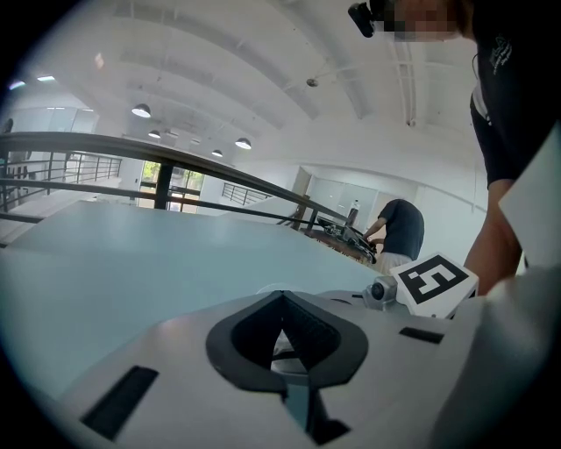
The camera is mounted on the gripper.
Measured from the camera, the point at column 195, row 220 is 0.51m away.
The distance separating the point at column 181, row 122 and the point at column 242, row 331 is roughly 6.56m.
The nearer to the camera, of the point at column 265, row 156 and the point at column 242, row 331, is the point at column 242, row 331.
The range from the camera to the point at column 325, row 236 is 1.34m.
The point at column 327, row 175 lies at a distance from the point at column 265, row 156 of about 2.46m.
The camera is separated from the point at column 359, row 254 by 1.03m.
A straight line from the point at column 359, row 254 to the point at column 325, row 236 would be 0.40m long.
